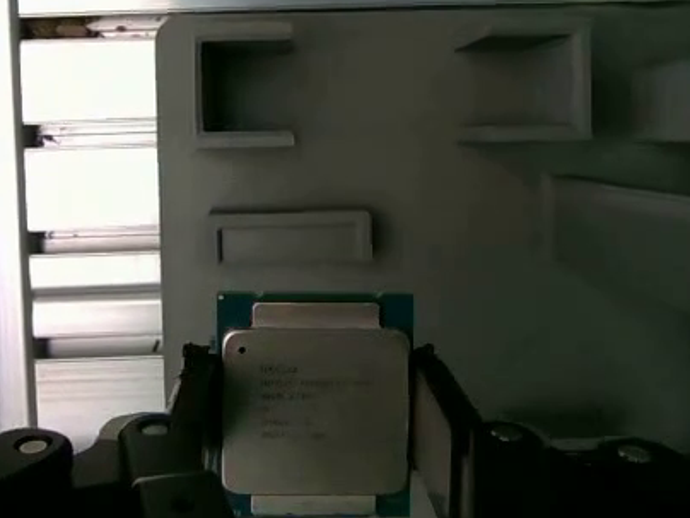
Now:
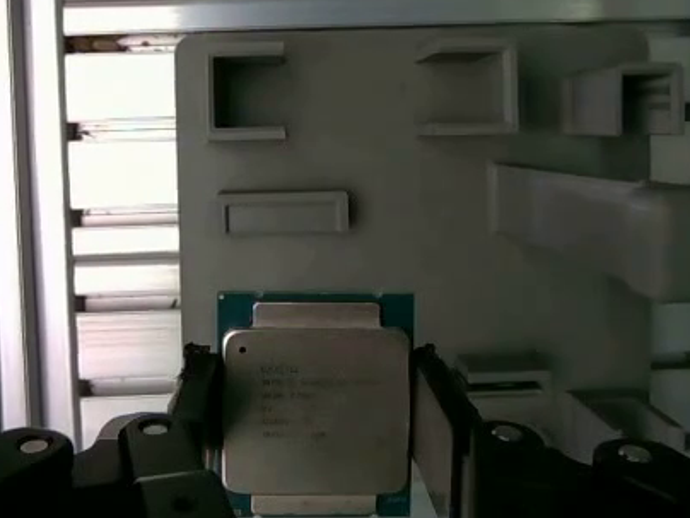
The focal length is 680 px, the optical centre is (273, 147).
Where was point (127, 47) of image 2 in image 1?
[98, 32]
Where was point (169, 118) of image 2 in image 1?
[149, 119]
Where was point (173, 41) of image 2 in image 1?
[154, 25]
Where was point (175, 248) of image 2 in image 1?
[155, 279]
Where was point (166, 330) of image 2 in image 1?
[143, 380]
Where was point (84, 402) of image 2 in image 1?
hidden
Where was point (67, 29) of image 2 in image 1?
[23, 10]
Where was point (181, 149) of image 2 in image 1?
[164, 157]
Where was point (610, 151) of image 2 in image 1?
out of view
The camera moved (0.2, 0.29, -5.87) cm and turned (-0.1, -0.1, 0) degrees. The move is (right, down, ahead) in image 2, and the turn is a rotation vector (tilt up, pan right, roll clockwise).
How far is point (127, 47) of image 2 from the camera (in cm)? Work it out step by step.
Match in image 1: (98, 32)
Lens distortion: small
Corrected for the turn = (98, 32) rotated by (0.1, 0.1, 0) degrees = (99, 31)
Shift in x = 99 − 127 = -28 px
Pixels from centre = 99 − 273 = -174 px
Depth = (focal length × move right − pixels from centre × move ahead) ÷ shift = (680 × 0.2 − (-174) × (-5.87)) ÷ (-28) = (136 − 1021.38) ÷ (-28) = -885.38 ÷ (-28) = 31.6 cm
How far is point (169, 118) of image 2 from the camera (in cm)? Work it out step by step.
Match in image 1: (149, 119)
Lens distortion: small
Corrected for the turn = (149, 119) rotated by (0.1, 0.1, 0) degrees = (150, 118)
Shift in x = 150 − 169 = -19 px
Pixels from centre = 150 − 273 = -123 px
Depth = (focal length × move right − pixels from centre × move ahead) ÷ shift = (680 × 0.2 − (-123) × (-5.87)) ÷ (-19) = (136 − 722.01) ÷ (-19) = -586.01 ÷ (-19) = 30.8 cm
